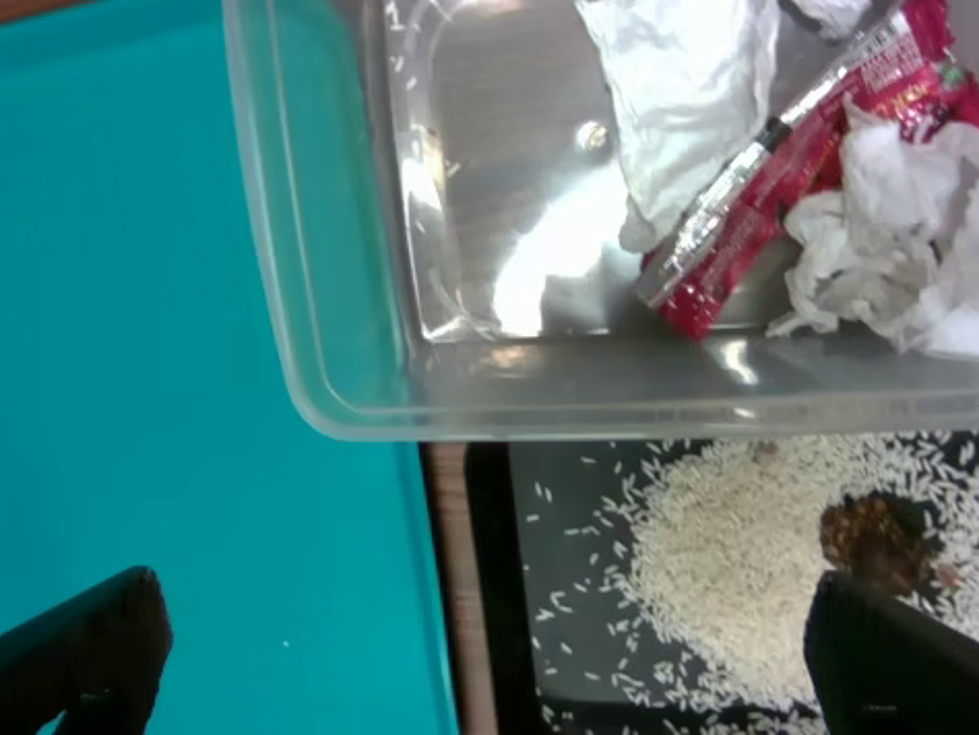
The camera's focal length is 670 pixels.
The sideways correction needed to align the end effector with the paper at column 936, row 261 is 13.2 cm to the right.
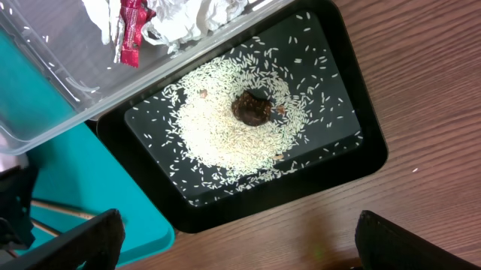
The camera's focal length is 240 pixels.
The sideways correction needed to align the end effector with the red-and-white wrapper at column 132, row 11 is 9.5 cm to the left.
